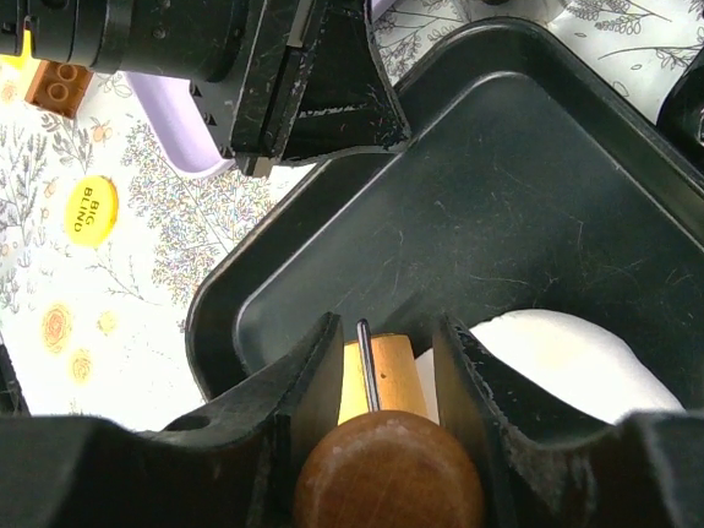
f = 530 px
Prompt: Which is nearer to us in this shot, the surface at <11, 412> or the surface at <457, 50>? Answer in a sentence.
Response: The nearer to the camera, of the surface at <11, 412> and the surface at <457, 50>, is the surface at <457, 50>.

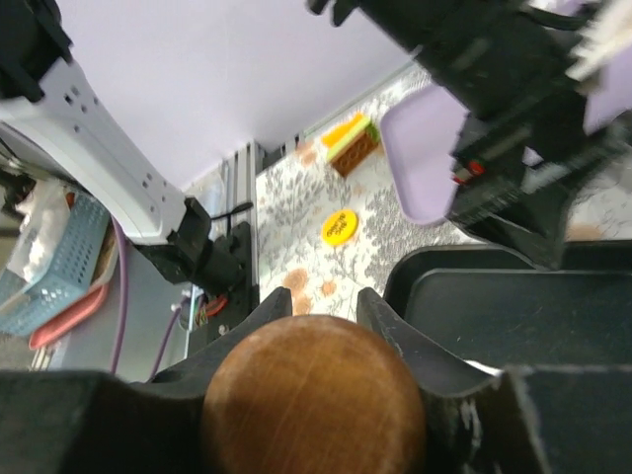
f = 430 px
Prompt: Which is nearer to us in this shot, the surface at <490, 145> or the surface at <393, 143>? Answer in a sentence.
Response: The nearer to the camera, of the surface at <490, 145> and the surface at <393, 143>, is the surface at <490, 145>.

